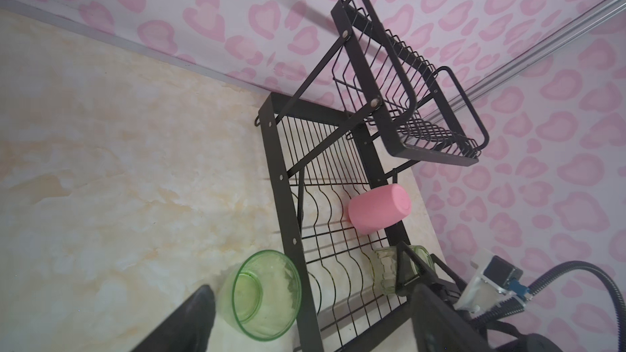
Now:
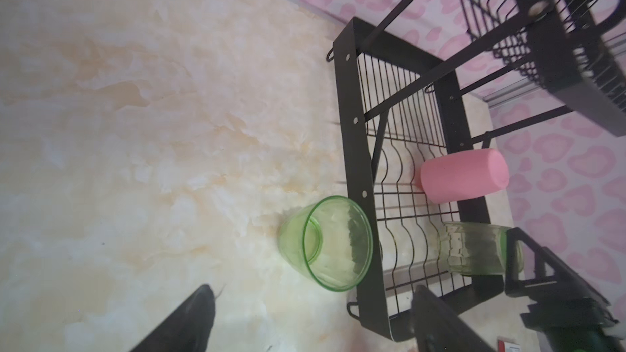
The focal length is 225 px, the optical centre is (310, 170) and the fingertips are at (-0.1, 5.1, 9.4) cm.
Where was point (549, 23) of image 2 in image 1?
[382, 111]
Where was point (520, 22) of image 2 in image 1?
[368, 109]
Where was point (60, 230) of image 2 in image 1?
out of view
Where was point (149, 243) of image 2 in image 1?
[71, 338]
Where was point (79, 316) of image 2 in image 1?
out of view
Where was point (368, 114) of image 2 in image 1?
[290, 171]
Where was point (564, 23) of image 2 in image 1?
[390, 112]
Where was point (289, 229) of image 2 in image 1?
[225, 289]
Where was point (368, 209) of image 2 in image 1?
[297, 255]
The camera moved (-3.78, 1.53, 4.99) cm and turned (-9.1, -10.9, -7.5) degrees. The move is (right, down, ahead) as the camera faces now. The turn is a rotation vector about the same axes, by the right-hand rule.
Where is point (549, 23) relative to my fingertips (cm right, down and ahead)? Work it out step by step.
In image 1: (382, 111)
Lens distortion: small
With the camera's turn undone = (382, 111) rotated by (9.1, 10.9, 7.5) degrees = (450, 78)
Disparity in x = 450 − 549 = -99 px
Pixels from centre = 450 − 310 = 140 px
Depth = (focal length × move right − pixels from centre × move ahead) ÷ disparity = (225 × (-3.78) − 140 × 4.99) ÷ (-99) = (-850.5 − 698.6) ÷ (-99) = -1549.1 ÷ (-99) = 15.6 cm
Right of the camera ≈ 16.6 cm
Down from the camera ≈ -9.5 cm
Offset = (right, down, depth) − fingertips = (16.6, -9.5, 15.6) − (-0.1, 5.1, 9.4) = (16.7, -14.6, 6.2) cm
Between the fingers? no
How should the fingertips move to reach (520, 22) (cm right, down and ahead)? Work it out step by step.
In image 1: (368, 109)
Lens distortion: small
With the camera's turn undone = (368, 109) rotated by (9.1, 10.9, 7.5) degrees = (433, 75)
Disparity in x = 433 − 520 = -87 px
Pixels from centre = 433 − 310 = 123 px
Depth = (focal length × move right − pixels from centre × move ahead) ÷ disparity = (225 × (-3.78) − 123 × 4.99) ÷ (-87) = (-850.5 − 613.77) ÷ (-87) = -1464.27 ÷ (-87) = 16.8 cm
Right of the camera ≈ 15.8 cm
Down from the camera ≈ -10.4 cm
Offset = (right, down, depth) − fingertips = (15.8, -10.4, 16.8) − (-0.1, 5.1, 9.4) = (15.9, -15.5, 7.4) cm
Between the fingers? no
